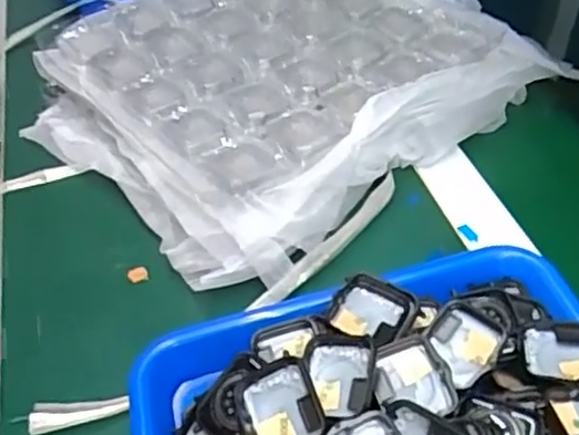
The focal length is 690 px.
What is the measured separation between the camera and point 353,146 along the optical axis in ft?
1.415

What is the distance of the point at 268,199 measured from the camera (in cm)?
43.1

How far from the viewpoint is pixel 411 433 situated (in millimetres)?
316

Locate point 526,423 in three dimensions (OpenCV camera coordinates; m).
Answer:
(0.110, 0.095, 0.327)

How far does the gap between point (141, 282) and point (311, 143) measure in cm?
14.6

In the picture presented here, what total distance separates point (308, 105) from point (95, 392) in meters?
0.232

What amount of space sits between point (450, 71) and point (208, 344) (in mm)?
239

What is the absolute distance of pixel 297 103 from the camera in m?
0.490

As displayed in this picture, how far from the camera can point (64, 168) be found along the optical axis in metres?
0.541

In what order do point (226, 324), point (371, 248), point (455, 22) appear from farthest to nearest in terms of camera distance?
point (455, 22) → point (371, 248) → point (226, 324)

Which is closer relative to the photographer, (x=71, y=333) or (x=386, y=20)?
(x=71, y=333)

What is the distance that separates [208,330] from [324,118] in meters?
0.166

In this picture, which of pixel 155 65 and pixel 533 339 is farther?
pixel 155 65

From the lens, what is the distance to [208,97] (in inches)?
20.06

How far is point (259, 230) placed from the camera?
0.420 metres

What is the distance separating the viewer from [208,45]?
0.556 m

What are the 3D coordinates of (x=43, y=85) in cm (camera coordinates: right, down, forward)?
(-21.0, -11.3, 59.3)

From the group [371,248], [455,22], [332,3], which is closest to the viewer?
[371,248]

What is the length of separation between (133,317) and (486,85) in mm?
290

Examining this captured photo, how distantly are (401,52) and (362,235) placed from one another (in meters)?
0.152

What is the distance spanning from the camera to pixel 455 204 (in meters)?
0.537

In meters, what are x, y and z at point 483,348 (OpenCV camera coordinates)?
(0.100, 0.067, 0.359)

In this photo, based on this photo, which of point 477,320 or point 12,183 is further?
point 12,183
